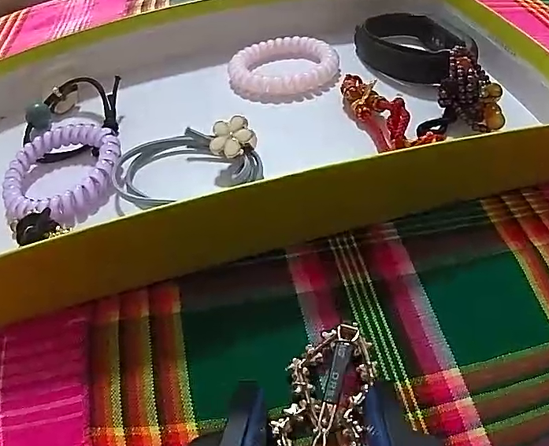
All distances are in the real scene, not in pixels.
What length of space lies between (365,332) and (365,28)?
0.572 feet

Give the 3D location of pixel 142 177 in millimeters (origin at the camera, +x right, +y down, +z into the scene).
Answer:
(-52, -19, 187)

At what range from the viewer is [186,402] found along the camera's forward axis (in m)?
0.127

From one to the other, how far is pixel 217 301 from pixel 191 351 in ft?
0.061

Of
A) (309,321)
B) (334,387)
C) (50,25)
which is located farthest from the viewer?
(50,25)

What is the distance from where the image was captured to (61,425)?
4.83 inches

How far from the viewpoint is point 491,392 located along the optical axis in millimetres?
122

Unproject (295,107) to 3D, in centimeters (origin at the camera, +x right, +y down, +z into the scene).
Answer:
(0.9, -5.2, 21.3)

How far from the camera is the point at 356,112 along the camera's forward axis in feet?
0.658

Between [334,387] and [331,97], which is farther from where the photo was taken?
[331,97]

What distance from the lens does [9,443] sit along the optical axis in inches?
4.68

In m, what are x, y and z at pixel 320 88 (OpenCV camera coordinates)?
(0.021, -0.064, 0.222)

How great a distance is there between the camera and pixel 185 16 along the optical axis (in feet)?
0.785

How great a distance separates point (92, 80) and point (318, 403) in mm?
183

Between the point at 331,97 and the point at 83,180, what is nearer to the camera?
the point at 83,180

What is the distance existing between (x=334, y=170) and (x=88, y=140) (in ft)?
0.373

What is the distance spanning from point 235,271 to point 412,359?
0.062 m

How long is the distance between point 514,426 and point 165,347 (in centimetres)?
10.4

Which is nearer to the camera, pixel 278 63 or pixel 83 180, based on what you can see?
pixel 83 180

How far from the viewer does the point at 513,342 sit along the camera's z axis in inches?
5.18

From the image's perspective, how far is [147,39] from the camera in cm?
23.9

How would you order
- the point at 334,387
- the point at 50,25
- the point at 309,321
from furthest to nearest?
the point at 50,25, the point at 309,321, the point at 334,387

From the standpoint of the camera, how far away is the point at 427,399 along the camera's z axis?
12.3 cm
